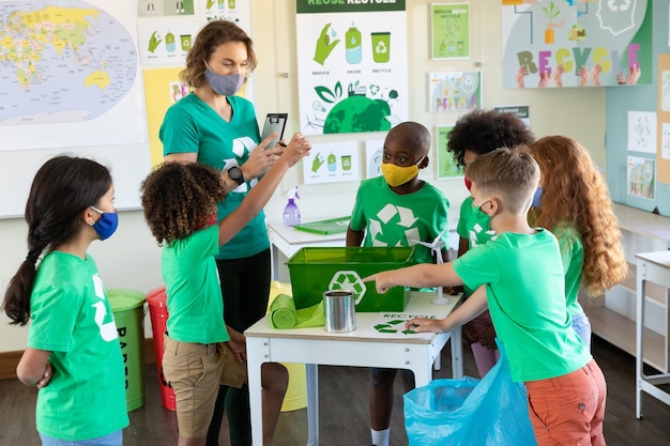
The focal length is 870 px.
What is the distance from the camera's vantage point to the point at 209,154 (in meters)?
2.81

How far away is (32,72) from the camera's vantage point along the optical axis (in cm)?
406

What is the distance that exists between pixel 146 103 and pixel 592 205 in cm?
248

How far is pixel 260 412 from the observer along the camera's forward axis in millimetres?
2580

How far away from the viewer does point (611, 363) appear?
4078 millimetres

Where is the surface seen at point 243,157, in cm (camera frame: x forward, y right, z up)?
(288, -30, 22)

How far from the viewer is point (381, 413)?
3049 mm

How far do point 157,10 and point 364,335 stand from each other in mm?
2362

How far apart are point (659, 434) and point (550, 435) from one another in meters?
1.39

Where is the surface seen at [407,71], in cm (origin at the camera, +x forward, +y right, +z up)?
(443, 37, 77)

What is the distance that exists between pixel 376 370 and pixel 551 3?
91.8 inches

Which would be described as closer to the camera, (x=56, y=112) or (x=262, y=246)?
(x=262, y=246)

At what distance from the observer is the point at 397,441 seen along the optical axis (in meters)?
3.31

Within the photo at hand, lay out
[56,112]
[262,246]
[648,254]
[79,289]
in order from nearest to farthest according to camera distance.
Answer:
1. [79,289]
2. [262,246]
3. [648,254]
4. [56,112]

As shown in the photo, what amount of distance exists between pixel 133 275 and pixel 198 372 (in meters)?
1.92

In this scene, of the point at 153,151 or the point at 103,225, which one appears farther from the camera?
the point at 153,151

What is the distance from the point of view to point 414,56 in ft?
14.7

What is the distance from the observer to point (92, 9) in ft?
13.3

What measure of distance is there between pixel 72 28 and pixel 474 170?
2.51m

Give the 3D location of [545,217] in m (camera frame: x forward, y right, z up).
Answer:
(2.43, 0.59, 0.01)

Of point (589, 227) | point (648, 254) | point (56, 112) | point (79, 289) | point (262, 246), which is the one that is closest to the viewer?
point (79, 289)

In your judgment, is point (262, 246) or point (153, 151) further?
point (153, 151)

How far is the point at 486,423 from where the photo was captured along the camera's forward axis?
2.28 meters
